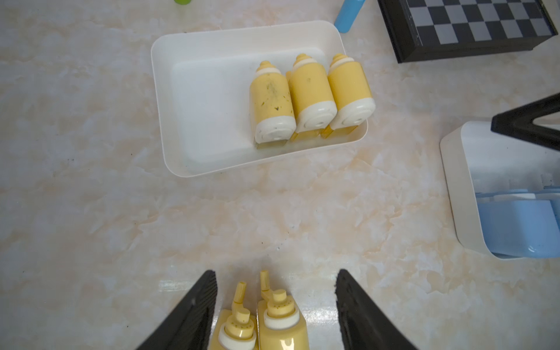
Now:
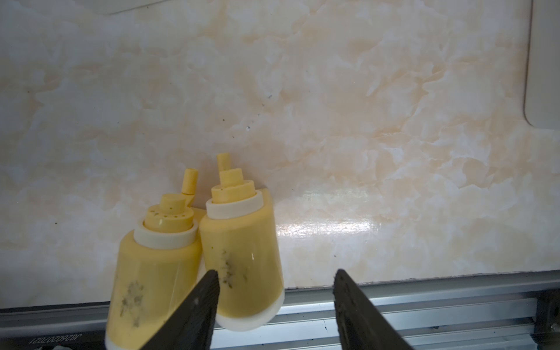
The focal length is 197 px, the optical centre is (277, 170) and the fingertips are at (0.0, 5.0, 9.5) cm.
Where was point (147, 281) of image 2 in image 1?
out of view
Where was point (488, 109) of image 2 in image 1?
[434, 235]
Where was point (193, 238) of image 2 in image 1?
[255, 342]
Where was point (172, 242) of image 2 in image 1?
[247, 346]
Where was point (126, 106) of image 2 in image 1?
[197, 233]
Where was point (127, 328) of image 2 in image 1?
out of view
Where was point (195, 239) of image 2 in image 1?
[256, 342]
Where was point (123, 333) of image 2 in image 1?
out of view
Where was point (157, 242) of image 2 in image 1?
[238, 347]
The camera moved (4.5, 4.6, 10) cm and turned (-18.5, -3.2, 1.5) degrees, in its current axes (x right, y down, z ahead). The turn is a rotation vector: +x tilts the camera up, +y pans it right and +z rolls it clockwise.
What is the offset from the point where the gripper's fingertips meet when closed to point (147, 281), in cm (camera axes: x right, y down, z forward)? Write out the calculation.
Match in image 1: out of view, so can't triangulate
Estimated depth ≈ 10.2 cm
Right of the camera ≈ -6.7 cm
Down from the camera ≈ 5.4 cm
Offset = (right, down, depth) - fingertips = (-6.7, 5.4, 10.2) - (0.0, 5.0, 9.5) = (-6.7, 0.4, 0.7) cm
Is that point where the fingertips would close? no
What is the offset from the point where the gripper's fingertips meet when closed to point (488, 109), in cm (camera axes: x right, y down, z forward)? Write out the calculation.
Match in image 1: (434, 235)
Lens distortion: small, but non-square pixels can throw off triangulation
Estimated depth ≈ 19.4 cm
Right of the camera ≈ 20.9 cm
Down from the camera ≈ -5.6 cm
Offset = (right, down, depth) - fingertips = (20.9, -5.6, 19.4) - (0.0, 5.0, 9.5) = (20.9, -10.6, 9.9) cm
Is that point where the fingertips would close? no
